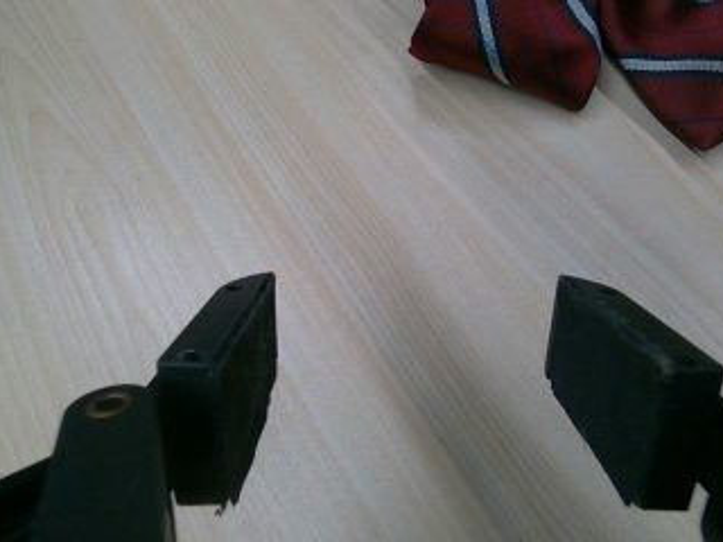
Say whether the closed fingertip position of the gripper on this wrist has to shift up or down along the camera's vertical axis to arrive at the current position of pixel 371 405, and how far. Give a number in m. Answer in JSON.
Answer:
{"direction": "down", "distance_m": 0.035}

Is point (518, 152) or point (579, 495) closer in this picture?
point (579, 495)

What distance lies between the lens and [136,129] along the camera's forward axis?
20.1cm

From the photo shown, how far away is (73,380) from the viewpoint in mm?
176

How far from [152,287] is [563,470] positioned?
15.1 centimetres

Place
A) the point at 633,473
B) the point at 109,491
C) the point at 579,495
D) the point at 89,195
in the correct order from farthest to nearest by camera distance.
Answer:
the point at 89,195 → the point at 579,495 → the point at 633,473 → the point at 109,491

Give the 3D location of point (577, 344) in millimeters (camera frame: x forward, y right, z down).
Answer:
(91, 40, 14)

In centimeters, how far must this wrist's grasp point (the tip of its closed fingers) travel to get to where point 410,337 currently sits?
5.2

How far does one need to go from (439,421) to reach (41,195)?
18.0 centimetres

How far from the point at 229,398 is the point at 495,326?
0.349 feet

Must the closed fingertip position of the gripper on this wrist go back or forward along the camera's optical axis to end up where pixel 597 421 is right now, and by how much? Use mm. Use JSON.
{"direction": "back", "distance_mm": 27}

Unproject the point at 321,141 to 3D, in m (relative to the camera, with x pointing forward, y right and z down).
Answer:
(0.186, -0.015, -0.049)

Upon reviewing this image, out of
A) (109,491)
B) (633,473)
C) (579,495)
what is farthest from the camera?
(579,495)

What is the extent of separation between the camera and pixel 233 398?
0.075 m

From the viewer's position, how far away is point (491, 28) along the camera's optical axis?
0.515 feet

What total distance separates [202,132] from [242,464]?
0.497ft

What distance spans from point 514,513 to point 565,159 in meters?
0.116

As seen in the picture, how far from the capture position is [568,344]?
95 mm

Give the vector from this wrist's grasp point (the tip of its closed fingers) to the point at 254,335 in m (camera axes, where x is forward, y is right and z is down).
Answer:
(-0.026, -0.028, 0.003)

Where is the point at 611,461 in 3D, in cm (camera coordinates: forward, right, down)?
(8.1, 4.1, 3.2)

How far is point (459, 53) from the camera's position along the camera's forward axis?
166 mm

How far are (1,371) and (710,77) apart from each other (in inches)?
10.49

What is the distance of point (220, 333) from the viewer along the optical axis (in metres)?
0.076

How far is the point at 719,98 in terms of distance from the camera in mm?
155

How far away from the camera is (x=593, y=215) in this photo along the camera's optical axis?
6.41 inches

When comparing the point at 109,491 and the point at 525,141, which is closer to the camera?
the point at 109,491

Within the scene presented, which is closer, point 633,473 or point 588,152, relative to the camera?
point 633,473
